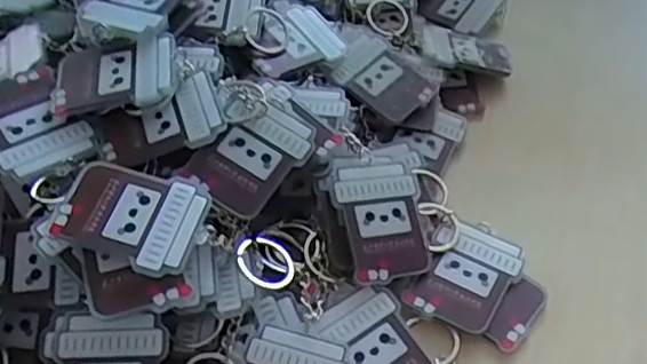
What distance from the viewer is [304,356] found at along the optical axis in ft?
0.867

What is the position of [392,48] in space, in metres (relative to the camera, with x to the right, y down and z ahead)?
(0.038, -0.073, 0.380)

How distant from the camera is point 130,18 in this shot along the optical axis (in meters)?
0.315

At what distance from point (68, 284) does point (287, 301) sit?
0.086 metres

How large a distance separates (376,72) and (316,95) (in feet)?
0.169

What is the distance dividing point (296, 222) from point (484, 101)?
0.141 metres

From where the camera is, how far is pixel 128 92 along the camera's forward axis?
0.963 ft

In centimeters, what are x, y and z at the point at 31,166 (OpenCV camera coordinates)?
(-11.9, -0.6, 28.2)

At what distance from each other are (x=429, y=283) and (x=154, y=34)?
16.5 cm

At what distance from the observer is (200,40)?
1.096 ft

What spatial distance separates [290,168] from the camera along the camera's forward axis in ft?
0.960

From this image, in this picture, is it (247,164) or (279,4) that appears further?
(279,4)

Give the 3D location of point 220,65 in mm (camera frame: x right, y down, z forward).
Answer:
(-48, -54, 322)

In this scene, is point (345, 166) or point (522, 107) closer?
point (345, 166)

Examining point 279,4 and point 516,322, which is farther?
point 279,4

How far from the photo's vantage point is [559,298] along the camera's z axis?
30.1cm

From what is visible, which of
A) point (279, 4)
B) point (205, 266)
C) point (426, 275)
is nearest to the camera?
point (205, 266)

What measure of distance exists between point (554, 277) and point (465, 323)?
5.0 cm

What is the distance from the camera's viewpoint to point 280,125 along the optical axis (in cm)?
29.8

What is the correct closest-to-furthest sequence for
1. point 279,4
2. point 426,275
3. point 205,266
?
point 205,266
point 426,275
point 279,4

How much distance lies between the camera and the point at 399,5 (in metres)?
0.414

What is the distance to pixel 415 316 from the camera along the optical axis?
295mm

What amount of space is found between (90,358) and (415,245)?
14.0 centimetres
